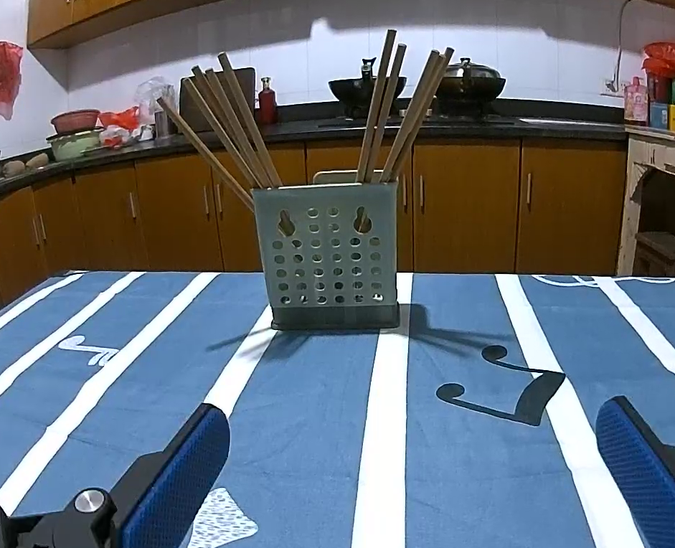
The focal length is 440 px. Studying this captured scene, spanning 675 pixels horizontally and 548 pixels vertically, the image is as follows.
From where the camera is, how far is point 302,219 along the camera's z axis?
15.78 inches

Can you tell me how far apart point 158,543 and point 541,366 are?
344 millimetres

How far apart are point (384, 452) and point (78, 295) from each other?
0.516 m

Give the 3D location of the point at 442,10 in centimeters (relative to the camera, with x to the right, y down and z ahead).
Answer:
(44.0, -123.5, 176.3)

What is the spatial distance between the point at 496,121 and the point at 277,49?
1.142m

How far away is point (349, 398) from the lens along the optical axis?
0.333m

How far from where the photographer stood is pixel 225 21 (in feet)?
6.452

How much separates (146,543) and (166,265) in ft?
6.280

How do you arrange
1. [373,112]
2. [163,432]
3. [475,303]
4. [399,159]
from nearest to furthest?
1. [163,432]
2. [373,112]
3. [399,159]
4. [475,303]

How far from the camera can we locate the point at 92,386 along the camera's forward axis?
36.0cm

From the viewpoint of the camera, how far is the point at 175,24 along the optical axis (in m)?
2.012

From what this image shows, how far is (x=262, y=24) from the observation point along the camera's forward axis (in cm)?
194.2

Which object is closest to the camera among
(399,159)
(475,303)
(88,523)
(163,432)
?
(88,523)

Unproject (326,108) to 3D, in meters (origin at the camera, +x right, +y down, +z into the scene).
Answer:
(-0.074, -0.789, 2.029)

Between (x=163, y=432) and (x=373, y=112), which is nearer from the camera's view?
(x=163, y=432)

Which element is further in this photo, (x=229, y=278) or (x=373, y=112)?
(x=229, y=278)

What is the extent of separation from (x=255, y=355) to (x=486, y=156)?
4.204 feet

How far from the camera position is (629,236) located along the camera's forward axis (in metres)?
1.340

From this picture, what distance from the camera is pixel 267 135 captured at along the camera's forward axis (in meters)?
1.568

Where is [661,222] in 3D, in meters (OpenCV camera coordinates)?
(1.192, -0.199, 1.318)

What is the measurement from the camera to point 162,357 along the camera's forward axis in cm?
40.9

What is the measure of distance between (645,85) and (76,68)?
3.191 m
